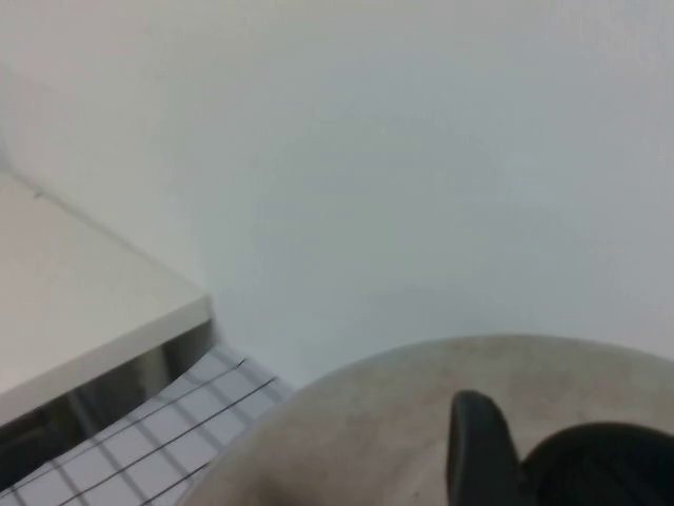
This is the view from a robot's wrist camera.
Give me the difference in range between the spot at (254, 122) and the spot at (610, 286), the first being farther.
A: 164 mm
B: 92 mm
A
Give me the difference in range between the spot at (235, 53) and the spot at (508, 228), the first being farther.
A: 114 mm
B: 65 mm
A
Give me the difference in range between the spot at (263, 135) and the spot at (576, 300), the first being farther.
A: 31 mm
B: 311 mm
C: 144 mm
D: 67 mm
C
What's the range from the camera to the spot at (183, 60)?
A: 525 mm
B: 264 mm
A
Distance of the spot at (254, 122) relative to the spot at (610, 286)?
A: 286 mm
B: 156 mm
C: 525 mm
A
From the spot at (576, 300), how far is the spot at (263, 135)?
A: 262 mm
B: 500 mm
A
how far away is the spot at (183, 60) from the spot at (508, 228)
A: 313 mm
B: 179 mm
A
